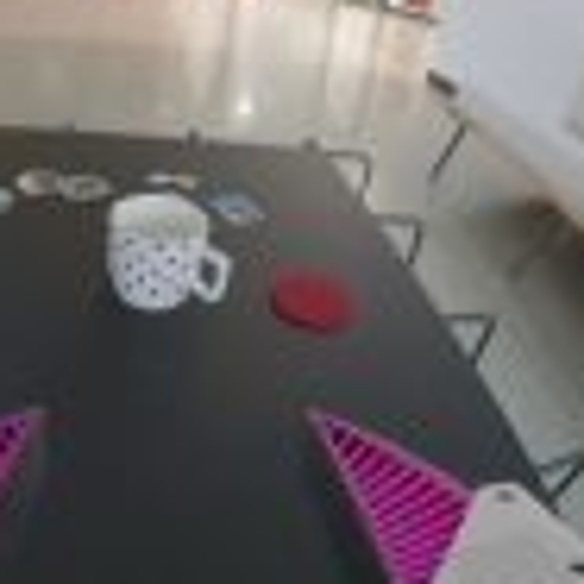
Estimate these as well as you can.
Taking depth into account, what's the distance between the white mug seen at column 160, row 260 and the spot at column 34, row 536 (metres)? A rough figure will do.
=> 0.26 meters.
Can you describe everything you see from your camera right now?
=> I'm looking at a dark tabletop that holds a white mug with dark spots, a flat red disc and a few small colourful items that look like stickers. The magenta ridged tips of my gripper show at the bottom of the view. Beyond the table there is a shiny pale floor, with thin dark metal frames along the table's right side and a white surface on legs at the upper right.
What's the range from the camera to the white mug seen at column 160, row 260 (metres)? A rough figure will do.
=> 0.48 meters.
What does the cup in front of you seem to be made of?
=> Probably glazed ceramic
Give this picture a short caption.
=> Robot gripper above a dark tabletop
